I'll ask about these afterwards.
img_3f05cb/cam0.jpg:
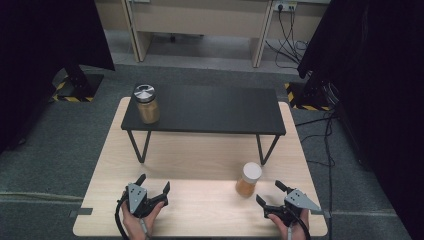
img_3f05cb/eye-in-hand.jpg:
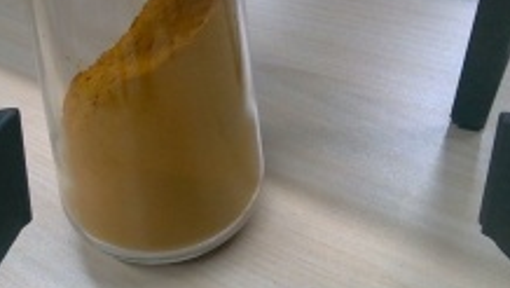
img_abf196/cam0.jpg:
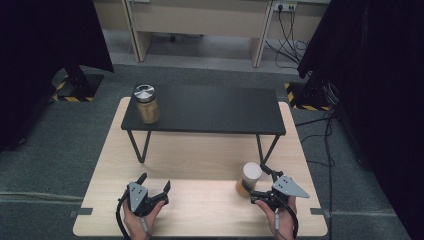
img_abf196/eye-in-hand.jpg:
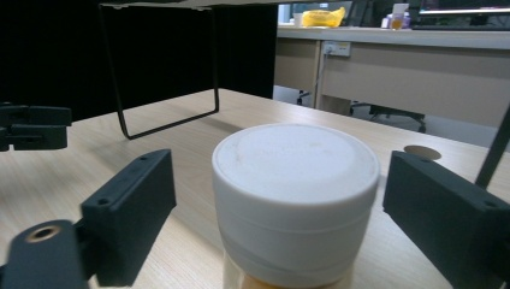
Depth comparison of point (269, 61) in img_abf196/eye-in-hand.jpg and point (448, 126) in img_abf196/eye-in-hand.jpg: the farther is point (448, 126) in img_abf196/eye-in-hand.jpg.
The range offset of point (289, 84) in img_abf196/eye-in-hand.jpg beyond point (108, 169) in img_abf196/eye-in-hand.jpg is 1620 millimeters.
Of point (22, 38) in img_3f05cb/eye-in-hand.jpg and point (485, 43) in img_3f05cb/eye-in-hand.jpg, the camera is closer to point (485, 43) in img_3f05cb/eye-in-hand.jpg.
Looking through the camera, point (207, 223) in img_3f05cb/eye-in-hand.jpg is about 154 millimeters away.
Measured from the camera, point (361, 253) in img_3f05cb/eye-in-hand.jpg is 163 millimeters away.
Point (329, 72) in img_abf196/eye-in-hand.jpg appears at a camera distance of 1671 millimeters.
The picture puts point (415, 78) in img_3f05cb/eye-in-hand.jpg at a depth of 233 millimeters.
